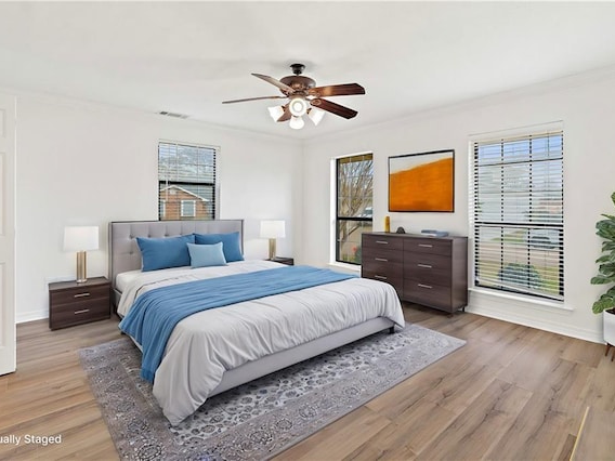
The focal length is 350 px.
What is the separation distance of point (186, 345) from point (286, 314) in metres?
0.79

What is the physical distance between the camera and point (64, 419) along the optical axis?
86.1 inches

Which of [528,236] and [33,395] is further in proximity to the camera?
[528,236]

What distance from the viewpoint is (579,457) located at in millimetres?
1369

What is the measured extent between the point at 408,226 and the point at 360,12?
10.9 feet

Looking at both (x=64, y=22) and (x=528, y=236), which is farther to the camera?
(x=528, y=236)

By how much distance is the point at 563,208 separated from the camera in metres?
3.69

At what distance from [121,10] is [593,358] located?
472 centimetres

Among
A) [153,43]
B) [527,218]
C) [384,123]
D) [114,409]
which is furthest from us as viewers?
[384,123]

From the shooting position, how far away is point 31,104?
399cm

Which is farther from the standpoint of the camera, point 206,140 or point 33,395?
point 206,140

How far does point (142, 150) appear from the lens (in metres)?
4.80

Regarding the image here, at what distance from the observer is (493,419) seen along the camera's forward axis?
7.28ft

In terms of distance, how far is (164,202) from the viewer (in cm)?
505

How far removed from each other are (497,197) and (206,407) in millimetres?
3931

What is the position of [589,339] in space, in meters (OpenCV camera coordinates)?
(2.87, 1.11, 3.50)

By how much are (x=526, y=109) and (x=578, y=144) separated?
0.67 m

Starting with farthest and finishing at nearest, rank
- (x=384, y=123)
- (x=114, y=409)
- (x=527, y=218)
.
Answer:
(x=384, y=123) → (x=527, y=218) → (x=114, y=409)

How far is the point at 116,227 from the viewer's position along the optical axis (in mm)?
4442

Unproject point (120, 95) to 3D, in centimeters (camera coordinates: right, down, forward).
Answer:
(-220, -159, 407)

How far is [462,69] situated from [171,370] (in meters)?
3.59

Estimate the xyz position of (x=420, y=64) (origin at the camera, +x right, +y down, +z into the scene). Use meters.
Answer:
(1.06, -1.55, 3.22)

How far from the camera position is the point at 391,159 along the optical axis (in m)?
5.29
